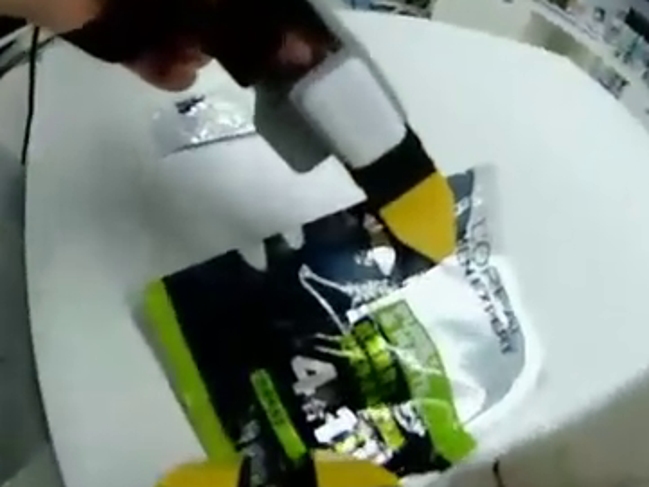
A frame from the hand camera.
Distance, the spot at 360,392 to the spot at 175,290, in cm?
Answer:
8.5 centimeters
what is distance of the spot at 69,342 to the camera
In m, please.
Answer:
0.124 meters
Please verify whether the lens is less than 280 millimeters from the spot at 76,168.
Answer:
yes
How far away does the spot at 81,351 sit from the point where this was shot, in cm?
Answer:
12.3 centimeters
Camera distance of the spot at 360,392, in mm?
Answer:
136 millimeters
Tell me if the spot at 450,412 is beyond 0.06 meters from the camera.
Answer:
yes
